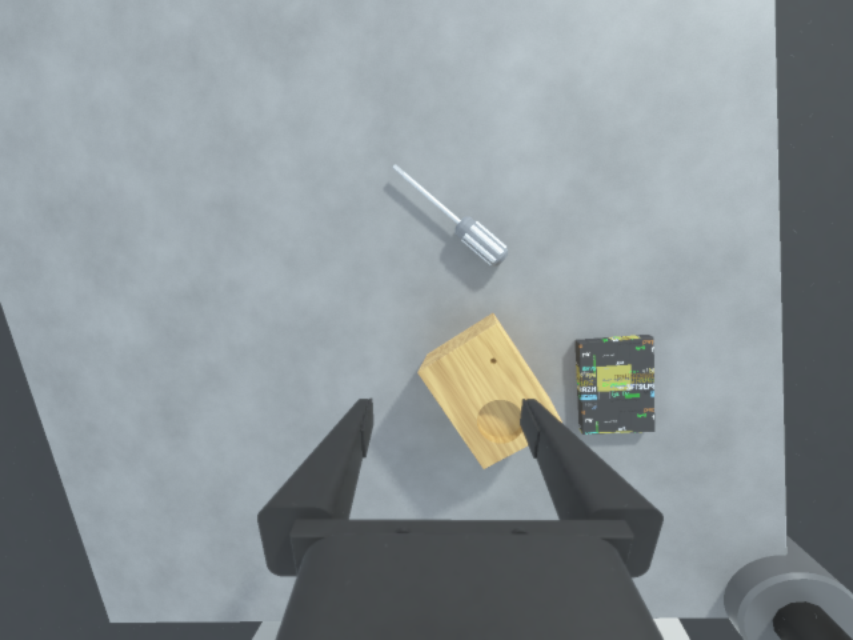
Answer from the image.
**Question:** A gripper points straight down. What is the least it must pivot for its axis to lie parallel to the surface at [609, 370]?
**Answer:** about 90°

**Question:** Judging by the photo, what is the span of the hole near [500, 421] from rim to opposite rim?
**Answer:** about 3 cm

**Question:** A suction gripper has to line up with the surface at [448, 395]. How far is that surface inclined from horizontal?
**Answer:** about 0°

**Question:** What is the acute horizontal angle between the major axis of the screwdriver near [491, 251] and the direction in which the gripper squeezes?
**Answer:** about 40°

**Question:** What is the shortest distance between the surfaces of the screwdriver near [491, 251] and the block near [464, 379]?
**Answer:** about 4 cm

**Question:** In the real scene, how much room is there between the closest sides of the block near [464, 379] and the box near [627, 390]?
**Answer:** about 2 cm

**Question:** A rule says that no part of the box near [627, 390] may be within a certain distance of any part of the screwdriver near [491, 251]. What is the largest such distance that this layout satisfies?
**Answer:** about 9 cm

